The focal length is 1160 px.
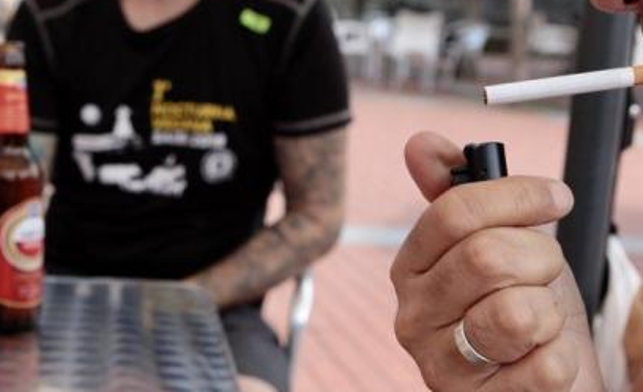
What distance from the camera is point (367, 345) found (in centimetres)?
495

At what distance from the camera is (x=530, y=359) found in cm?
109

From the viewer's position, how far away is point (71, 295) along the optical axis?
6.90 ft

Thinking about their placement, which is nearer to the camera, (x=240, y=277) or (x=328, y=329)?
(x=240, y=277)

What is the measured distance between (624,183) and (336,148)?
718 centimetres

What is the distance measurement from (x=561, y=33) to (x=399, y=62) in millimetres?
2941

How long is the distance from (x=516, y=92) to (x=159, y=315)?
110cm

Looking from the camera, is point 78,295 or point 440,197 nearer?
point 440,197

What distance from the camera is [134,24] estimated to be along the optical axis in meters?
2.70

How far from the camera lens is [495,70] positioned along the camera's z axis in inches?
771

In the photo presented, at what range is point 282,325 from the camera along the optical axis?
5022 mm

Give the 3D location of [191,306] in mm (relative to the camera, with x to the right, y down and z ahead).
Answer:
(-237, 201, 2094)

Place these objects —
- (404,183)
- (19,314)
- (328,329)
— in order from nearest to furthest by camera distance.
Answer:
(19,314) < (328,329) < (404,183)

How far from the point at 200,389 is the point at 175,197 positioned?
1.02m

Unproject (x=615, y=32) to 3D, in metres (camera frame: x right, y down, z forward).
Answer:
(0.50, -0.28, 2.04)

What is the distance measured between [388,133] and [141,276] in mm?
9542

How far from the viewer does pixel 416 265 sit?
1148 millimetres

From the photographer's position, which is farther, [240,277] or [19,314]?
[240,277]

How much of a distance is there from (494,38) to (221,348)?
1927cm

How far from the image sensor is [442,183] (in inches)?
46.8

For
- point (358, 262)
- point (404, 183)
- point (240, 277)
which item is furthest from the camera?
point (404, 183)

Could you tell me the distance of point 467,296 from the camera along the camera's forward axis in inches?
43.0

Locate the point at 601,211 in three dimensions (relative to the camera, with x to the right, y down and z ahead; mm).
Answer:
(495, 29, 2095)
